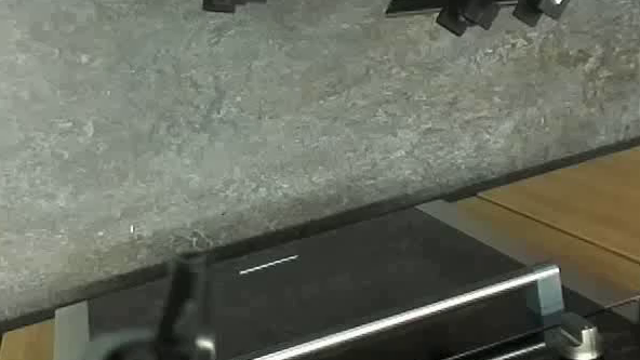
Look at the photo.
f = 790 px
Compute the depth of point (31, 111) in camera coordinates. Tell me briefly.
About 1.21 meters.
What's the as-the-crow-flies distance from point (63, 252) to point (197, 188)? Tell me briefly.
~0.24 meters
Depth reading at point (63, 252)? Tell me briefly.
1.27 meters from the camera.
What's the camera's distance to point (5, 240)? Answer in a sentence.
That's 1.25 meters.
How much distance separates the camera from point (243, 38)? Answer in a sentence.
That's 1.27 meters.
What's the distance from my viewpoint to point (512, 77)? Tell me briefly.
Roughly 1.40 meters.
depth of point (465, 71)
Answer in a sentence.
The camera is 1.38 meters from point (465, 71).
